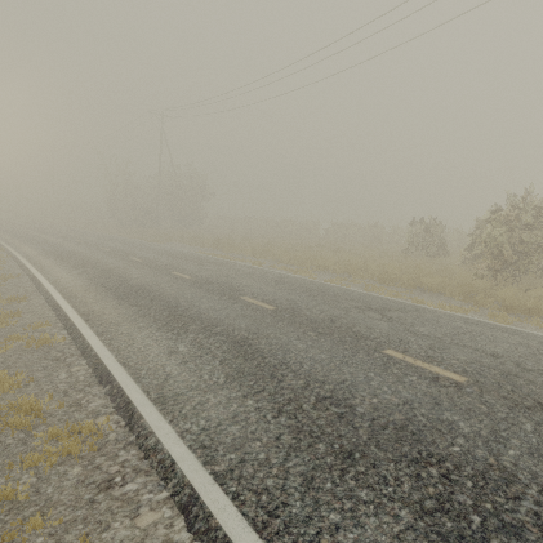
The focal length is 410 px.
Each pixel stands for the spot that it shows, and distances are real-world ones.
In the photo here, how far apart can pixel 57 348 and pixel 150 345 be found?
5.87ft

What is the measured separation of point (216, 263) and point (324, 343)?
11.1 metres

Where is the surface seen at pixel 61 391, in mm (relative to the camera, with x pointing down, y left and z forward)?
(1670, 2877, 6312)

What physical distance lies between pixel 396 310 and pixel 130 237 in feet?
88.8

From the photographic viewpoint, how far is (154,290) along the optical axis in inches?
470

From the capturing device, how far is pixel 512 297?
1016cm

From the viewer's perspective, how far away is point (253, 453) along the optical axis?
423 centimetres

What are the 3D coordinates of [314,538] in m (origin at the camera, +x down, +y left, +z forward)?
(1.99, -0.34, 3.13)

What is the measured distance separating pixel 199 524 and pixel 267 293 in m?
8.05

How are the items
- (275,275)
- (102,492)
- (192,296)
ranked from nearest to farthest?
1. (102,492)
2. (192,296)
3. (275,275)

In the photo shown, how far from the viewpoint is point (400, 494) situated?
3451mm

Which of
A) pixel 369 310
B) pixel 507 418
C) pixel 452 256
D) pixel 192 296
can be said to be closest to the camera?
pixel 507 418

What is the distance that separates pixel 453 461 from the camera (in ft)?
12.4

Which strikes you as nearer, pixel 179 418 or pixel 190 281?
pixel 179 418

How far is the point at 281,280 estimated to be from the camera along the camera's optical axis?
44.9ft

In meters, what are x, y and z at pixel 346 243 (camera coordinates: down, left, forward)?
(-1.89, -5.13, 27.25)

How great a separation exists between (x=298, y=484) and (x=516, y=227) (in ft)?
38.6

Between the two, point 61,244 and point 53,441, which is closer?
point 53,441

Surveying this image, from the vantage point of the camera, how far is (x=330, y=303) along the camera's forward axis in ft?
33.4

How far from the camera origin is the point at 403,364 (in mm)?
6118

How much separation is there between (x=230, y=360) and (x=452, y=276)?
35.3ft

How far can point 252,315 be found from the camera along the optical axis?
914cm

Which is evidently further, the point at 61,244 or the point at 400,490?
the point at 61,244
